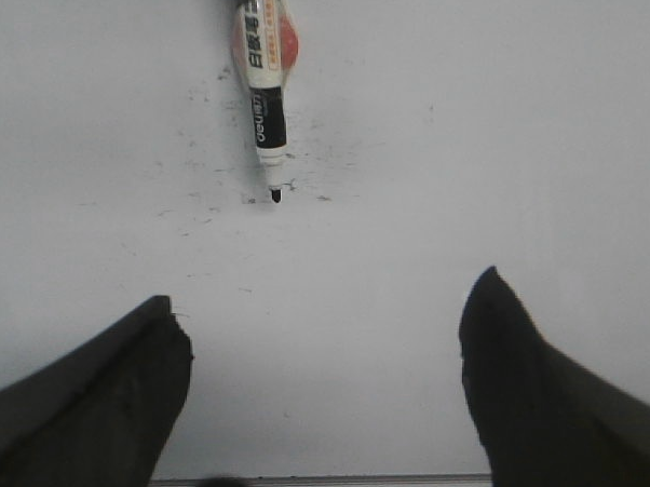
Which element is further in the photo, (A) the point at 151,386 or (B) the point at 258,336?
(B) the point at 258,336

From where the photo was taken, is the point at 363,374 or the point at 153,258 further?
the point at 363,374

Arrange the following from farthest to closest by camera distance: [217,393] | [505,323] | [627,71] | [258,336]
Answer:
[217,393] > [258,336] > [627,71] > [505,323]

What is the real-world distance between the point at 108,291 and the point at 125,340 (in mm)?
231

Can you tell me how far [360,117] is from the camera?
26.1 cm

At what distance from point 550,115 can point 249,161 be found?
0.501ft

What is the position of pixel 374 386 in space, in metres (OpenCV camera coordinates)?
(0.032, 0.091, 0.346)

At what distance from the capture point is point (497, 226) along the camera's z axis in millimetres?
292

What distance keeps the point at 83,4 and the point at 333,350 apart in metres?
0.23

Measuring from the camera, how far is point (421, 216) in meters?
0.29

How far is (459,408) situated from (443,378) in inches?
1.15

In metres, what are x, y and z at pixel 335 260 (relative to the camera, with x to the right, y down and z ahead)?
(0.006, 0.010, 0.301)

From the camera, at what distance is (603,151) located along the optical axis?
27.2cm

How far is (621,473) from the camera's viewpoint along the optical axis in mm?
64

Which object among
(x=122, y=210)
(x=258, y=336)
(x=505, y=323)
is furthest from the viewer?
(x=258, y=336)

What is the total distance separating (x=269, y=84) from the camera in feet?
0.75

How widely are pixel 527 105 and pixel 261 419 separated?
0.831 feet

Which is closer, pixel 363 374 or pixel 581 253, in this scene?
pixel 581 253

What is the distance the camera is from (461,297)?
0.31m

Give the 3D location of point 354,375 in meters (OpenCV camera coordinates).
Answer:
(0.019, 0.083, 0.342)

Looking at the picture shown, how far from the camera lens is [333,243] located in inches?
11.62

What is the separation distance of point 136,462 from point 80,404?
0.081 feet

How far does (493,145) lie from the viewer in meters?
0.27
